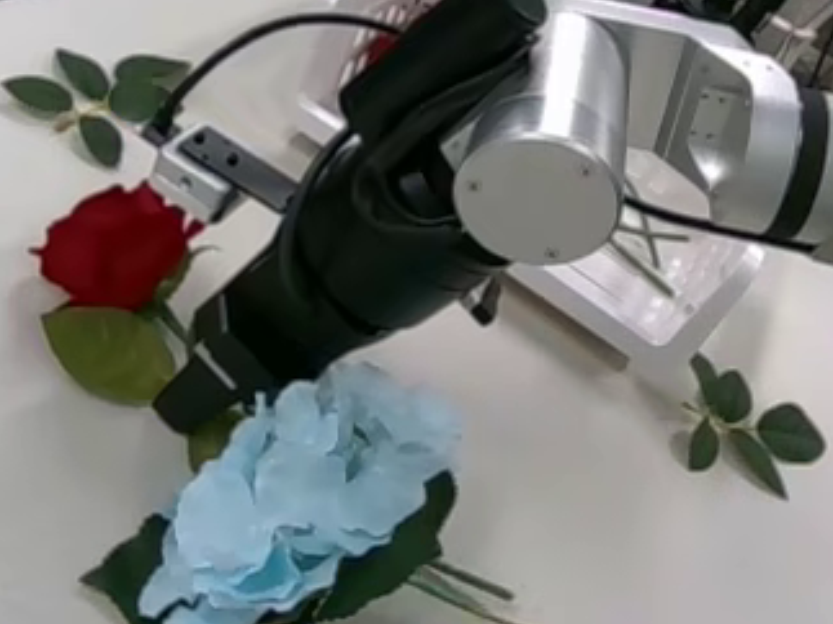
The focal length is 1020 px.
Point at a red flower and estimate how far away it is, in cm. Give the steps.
Location: (114, 251)
Edges: (73, 214), (161, 285)
Apparent size = √((161 - 73)² + (285 - 214)²) = 113 px
Actual size ≈ 5.8 cm
Distance from the camera = focal length × actual size / apparent size = 1020 × 5.8 / 113 = 52.4 cm
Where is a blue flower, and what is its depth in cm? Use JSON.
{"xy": [284, 501], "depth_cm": 40.7}
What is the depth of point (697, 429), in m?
0.712
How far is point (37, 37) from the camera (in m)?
0.721
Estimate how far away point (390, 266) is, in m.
0.433
